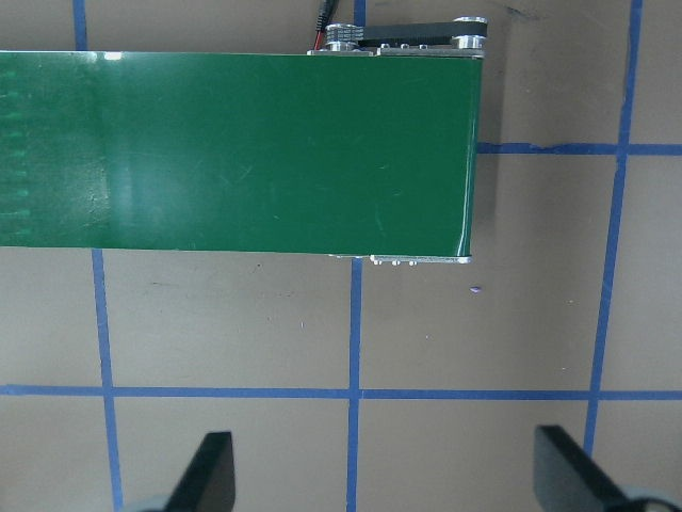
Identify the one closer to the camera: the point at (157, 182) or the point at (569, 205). point at (157, 182)
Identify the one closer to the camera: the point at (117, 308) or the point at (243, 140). point at (243, 140)
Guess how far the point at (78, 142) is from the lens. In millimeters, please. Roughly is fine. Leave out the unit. 376
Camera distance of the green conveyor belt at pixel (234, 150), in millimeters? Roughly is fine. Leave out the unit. 377
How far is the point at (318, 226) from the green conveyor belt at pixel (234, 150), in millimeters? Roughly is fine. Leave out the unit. 86
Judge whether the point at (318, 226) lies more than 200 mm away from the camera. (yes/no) Yes
